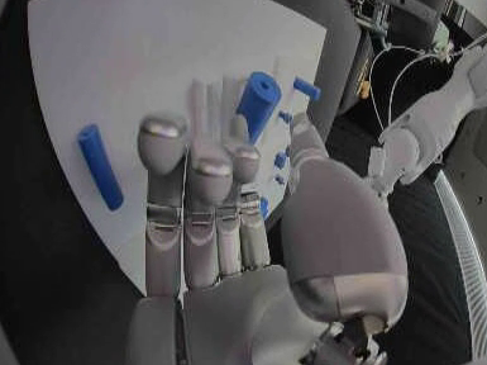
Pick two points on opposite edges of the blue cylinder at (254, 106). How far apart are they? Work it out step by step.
Actual size ≈ 3.3 cm
Edge pixels: (240, 99), (272, 114)
Size in the image = √((272 - 240)² + (114 - 99)²) = 35 px
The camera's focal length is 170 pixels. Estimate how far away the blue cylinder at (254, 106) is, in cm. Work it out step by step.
Distance from the camera = focal length · actual size / size in the image = 170 · 3.3 / 35 = 16.0 cm
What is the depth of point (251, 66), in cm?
16.8
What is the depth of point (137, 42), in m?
0.077
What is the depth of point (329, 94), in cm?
46.9
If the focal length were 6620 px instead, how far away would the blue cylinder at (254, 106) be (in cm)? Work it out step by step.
Distance from the camera = focal length · actual size / size in the image = 6620 · 3.3 / 35 = 624.2 cm
